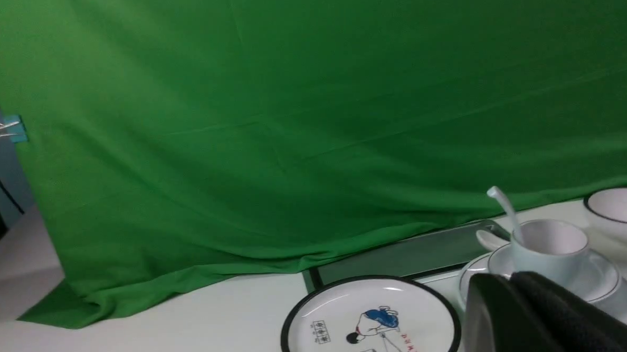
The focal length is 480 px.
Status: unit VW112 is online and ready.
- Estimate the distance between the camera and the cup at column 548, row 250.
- 50.6 cm.
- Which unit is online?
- VW112
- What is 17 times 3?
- 51
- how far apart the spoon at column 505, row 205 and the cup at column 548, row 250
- 8.1 cm.
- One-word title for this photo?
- Tableware
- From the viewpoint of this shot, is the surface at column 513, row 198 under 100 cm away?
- Yep.
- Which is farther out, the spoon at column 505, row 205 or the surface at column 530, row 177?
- The surface at column 530, row 177.
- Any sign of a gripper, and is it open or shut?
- Dark blurry shapes at lower right; unclear if open
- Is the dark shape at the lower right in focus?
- No, it's blurry
